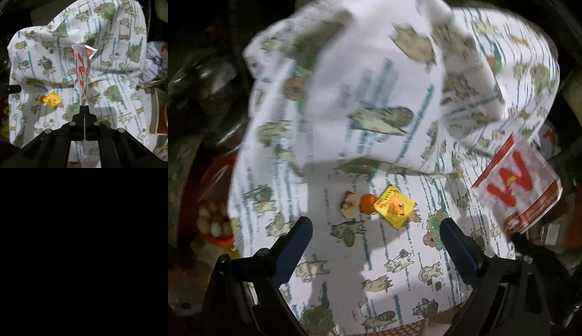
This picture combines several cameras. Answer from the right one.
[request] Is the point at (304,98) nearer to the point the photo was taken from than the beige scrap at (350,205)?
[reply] yes
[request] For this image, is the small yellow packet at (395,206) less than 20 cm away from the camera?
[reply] no
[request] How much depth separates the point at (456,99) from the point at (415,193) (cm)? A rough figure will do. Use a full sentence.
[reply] Compared with the point at (456,99), the point at (415,193) is farther from the lens by 12 cm.
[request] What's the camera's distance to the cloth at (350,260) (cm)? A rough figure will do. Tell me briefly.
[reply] The cloth at (350,260) is at a depth of 21 cm.
